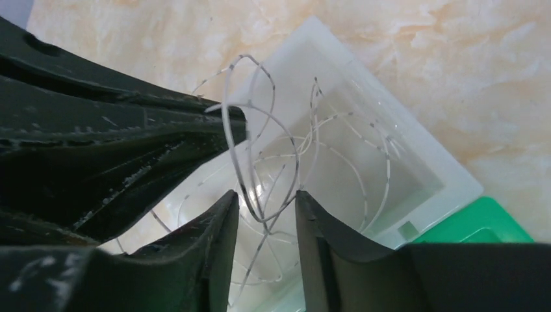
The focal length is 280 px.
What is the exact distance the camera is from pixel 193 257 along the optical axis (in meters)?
0.066

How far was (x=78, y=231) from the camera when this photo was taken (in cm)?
9.8

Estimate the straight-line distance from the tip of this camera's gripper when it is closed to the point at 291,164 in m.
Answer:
0.083

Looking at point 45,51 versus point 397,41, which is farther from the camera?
point 397,41

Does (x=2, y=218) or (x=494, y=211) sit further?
(x=494, y=211)

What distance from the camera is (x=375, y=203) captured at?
20.1 cm

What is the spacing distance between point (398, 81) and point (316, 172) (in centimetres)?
9.0

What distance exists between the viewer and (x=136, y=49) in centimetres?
31.4

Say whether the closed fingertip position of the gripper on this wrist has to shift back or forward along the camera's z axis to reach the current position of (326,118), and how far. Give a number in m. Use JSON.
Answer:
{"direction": "forward", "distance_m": 0.072}

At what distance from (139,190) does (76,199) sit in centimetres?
2.5

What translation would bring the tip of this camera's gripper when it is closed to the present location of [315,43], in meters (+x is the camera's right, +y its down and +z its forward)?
(0.025, -0.082, 0.001)

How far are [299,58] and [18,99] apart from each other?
0.129 m

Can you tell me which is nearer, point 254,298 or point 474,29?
point 474,29

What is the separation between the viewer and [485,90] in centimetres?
18.4

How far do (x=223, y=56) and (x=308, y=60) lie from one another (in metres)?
0.131

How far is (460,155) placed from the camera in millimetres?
186

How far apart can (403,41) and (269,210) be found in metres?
0.165

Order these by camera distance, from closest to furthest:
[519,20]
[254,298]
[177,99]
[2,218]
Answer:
[2,218] → [177,99] → [519,20] → [254,298]

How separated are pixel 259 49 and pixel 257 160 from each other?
101 millimetres

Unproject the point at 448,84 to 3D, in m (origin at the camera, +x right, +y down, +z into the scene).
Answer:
(0.119, -0.051, 0.192)

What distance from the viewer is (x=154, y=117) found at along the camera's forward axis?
0.095 m

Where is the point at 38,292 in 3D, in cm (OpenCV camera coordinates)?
(-2.6, 1.5, 3.0)

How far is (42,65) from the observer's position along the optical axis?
0.075 meters

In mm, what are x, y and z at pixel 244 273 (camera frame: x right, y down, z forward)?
(-26, 98, 238)

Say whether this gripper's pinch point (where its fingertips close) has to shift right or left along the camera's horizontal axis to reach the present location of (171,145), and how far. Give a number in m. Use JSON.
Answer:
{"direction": "left", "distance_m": 0.036}

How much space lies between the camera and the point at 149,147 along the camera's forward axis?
102 millimetres

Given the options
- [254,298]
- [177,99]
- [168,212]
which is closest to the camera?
[177,99]
